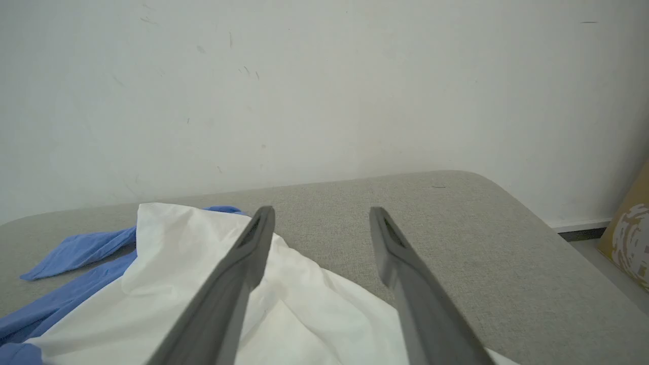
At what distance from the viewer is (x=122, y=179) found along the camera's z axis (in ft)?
2.10

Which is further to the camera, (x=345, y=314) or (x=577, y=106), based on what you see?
(x=577, y=106)

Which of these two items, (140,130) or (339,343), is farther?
(140,130)

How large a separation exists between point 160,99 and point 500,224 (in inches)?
26.22

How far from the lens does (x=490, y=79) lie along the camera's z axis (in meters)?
0.50

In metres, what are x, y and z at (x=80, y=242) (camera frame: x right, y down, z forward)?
(-0.349, 0.087, 0.346)

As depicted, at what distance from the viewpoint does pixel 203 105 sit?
536 millimetres

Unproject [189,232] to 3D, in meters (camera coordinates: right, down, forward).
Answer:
(-0.163, 0.061, 0.302)

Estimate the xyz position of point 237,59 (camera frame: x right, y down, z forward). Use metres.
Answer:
(-0.169, -0.242, 0.486)

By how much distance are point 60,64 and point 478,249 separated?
2.715 ft

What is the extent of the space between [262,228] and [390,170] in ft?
1.82

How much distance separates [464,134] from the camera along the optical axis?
22.24 inches

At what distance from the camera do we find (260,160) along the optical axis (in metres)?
0.61

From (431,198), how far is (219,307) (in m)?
0.39

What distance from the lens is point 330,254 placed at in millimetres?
302

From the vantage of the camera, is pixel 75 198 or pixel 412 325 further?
pixel 75 198

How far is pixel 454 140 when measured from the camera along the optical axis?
573 millimetres

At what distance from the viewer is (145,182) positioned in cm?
64.5

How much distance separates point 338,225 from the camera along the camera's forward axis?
352mm

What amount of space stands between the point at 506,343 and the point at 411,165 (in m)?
0.45

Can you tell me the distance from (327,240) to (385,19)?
407 mm

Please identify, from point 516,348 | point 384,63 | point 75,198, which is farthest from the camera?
point 75,198

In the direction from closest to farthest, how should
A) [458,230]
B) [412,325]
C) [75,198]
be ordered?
[412,325] → [458,230] → [75,198]
